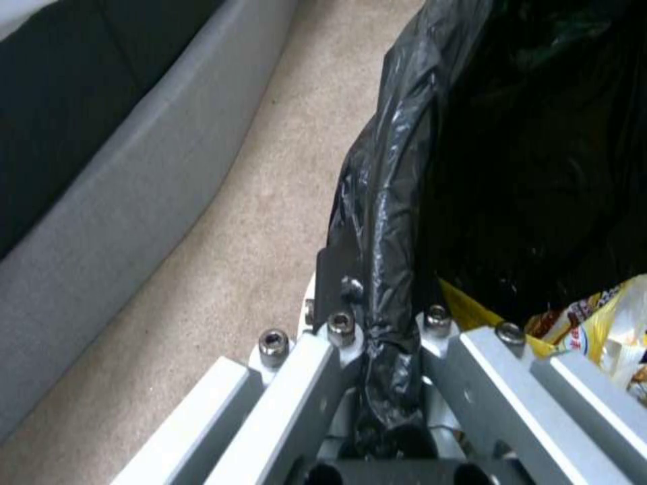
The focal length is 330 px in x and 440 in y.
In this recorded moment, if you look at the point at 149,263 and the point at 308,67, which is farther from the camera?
the point at 308,67

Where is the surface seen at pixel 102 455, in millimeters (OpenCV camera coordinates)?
(-302, 216, 441)

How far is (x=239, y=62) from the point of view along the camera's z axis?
0.667 metres

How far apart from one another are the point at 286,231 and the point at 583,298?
17.32 inches

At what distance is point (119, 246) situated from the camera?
50.9 cm

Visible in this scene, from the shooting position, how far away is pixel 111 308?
0.542m

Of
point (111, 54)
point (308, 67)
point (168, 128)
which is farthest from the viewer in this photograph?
point (308, 67)

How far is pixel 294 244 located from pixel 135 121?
0.280 m

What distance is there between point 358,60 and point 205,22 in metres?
0.358

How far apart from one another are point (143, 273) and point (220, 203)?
165 mm

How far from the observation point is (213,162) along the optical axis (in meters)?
0.629

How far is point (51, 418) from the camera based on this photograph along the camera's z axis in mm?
485

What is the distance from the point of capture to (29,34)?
367 mm

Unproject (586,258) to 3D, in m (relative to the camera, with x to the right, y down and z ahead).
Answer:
(0.160, 0.007, 0.200)

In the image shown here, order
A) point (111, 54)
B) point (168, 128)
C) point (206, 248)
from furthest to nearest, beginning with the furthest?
point (206, 248) > point (168, 128) > point (111, 54)

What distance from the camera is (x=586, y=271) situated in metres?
0.201

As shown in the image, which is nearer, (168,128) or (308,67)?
(168,128)

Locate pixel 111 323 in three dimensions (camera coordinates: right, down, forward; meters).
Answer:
(-0.359, 0.101, 0.549)

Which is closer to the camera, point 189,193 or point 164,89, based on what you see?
point 164,89

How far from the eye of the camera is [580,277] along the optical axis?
0.203 m

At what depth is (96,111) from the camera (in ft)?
1.485

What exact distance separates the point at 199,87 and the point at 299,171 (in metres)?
0.209

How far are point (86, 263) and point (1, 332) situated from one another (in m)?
0.111
